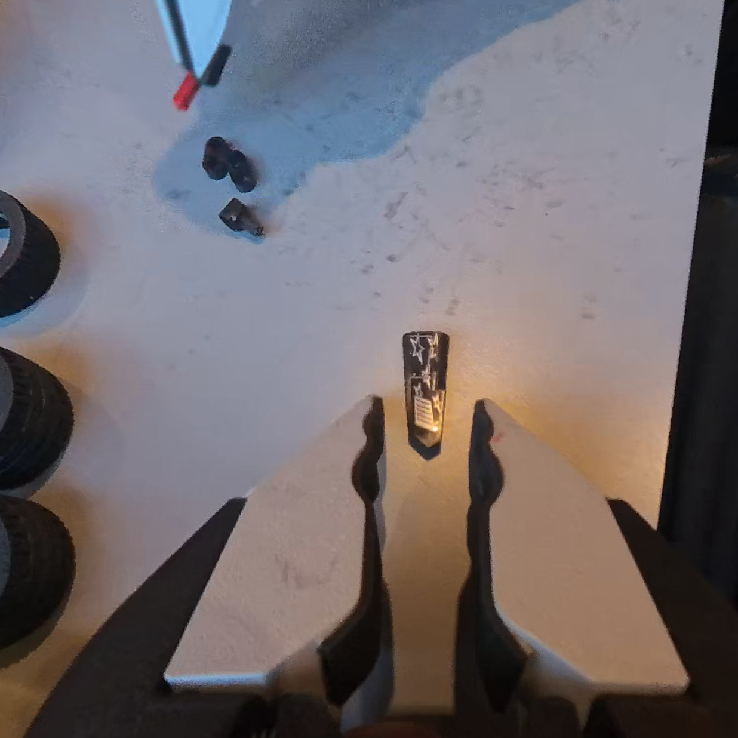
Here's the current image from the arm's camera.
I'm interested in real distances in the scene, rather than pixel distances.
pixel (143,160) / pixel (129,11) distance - 7.4 cm
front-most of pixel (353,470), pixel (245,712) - pixel (245,712)
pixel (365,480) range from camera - 10.2 cm
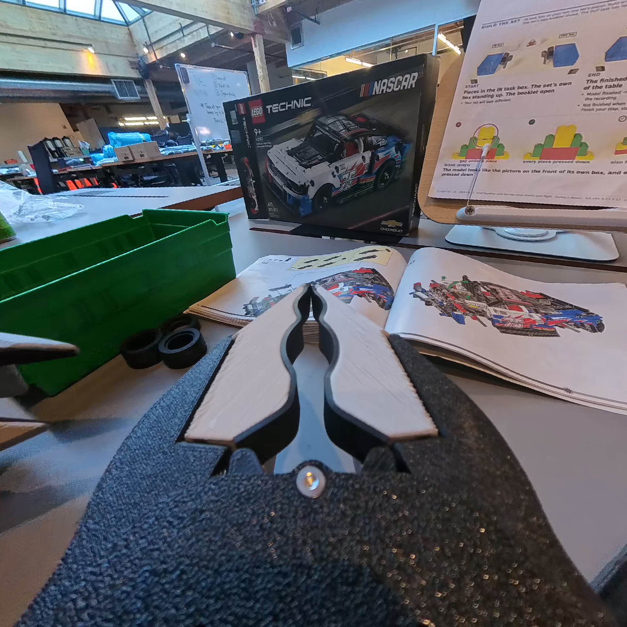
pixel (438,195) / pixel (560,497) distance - 37.3 cm
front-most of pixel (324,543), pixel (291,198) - pixel (324,543)
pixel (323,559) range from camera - 4.2 cm
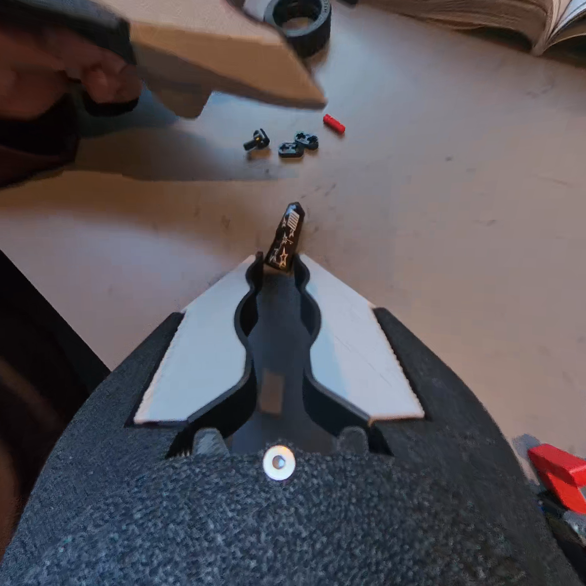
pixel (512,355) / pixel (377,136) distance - 13.5 cm
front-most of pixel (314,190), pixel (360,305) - pixel (360,305)
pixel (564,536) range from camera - 11.3 cm
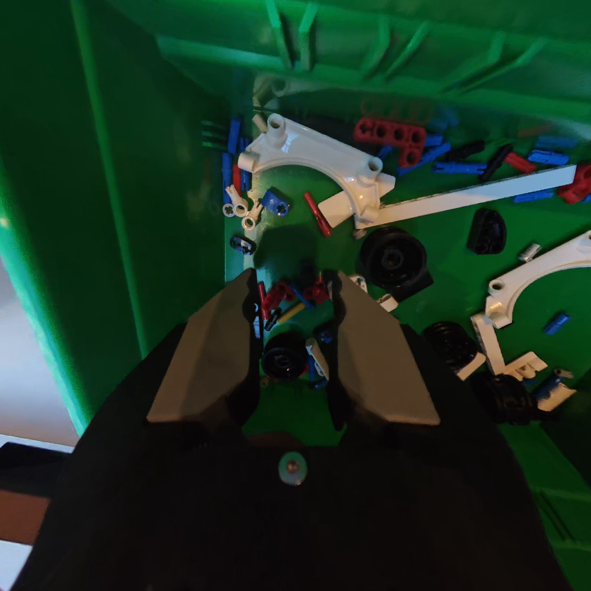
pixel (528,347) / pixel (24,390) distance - 42.1 cm
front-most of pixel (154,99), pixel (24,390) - pixel (154,99)
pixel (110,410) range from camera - 6.4 cm
